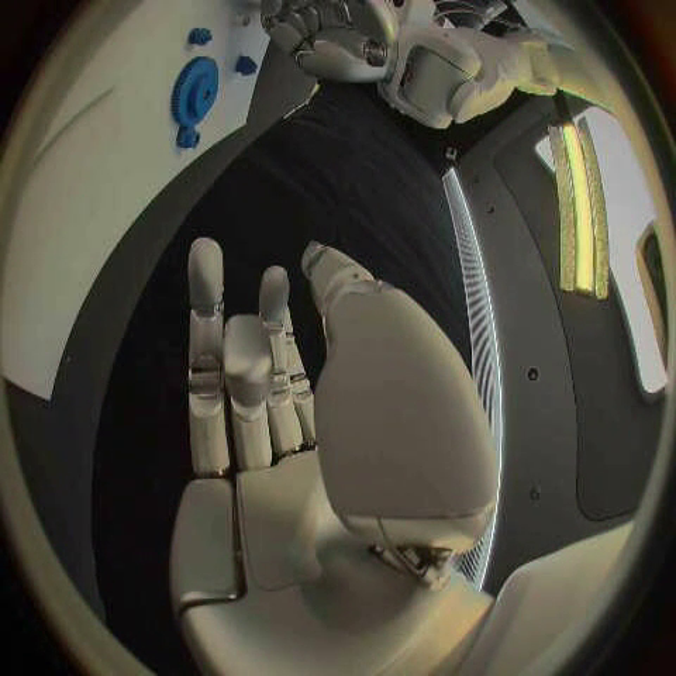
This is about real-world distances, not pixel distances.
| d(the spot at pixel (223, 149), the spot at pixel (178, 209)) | 11.5 cm. |
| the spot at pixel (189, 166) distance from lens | 16.4 cm. |
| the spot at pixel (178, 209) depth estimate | 18.9 cm. |
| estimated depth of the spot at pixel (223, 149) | 22.2 cm. |
